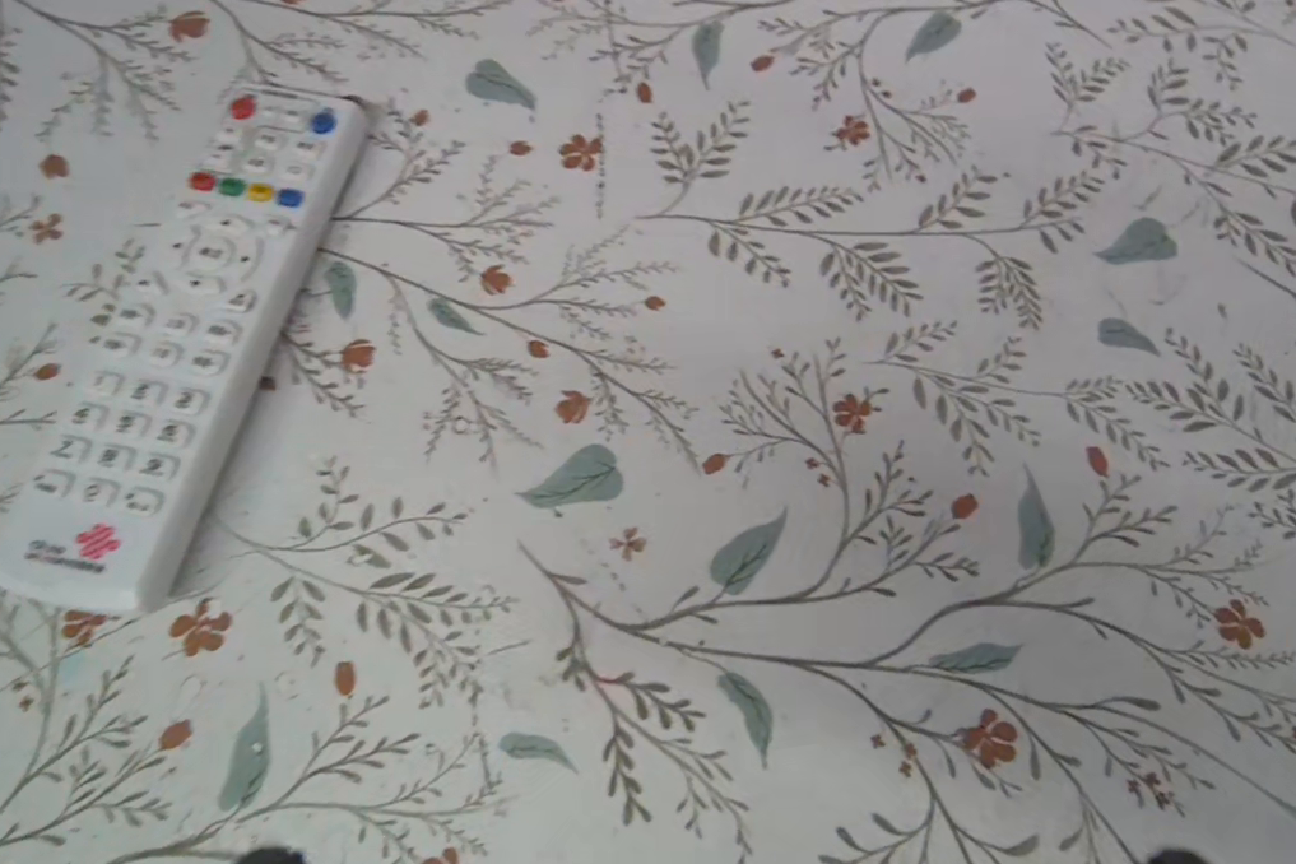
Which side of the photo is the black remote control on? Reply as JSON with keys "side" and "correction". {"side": "left", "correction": "The remote control is white, not black."}
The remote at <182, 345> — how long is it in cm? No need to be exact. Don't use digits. eighteen centimetres
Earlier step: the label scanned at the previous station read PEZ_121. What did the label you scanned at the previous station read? PEZ_121
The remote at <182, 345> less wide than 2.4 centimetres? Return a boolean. false
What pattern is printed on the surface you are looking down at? Leafy branches and small flowers
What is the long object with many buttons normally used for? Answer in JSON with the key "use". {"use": "controlling a TV or set-top box from a distance"}
